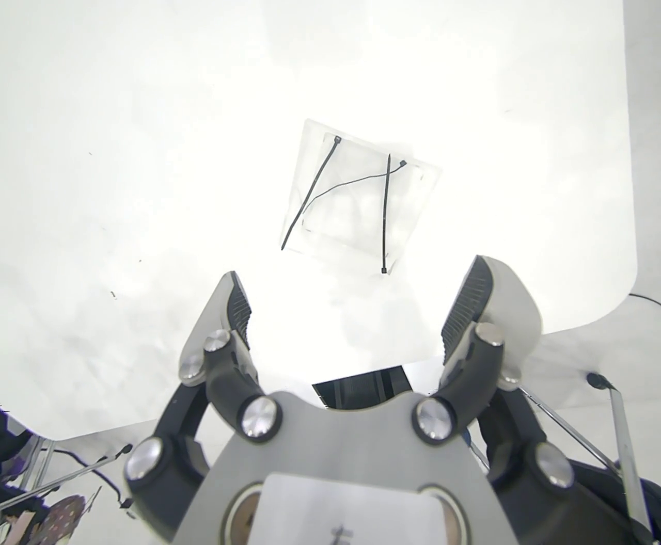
**Question:** Give the pixel coordinates of the smooth white desk.
**Answer:** <156, 155>

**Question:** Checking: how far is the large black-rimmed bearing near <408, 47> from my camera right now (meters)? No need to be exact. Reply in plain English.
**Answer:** I can't answer that: there isn't a large black-rimmed bearing in the photo.

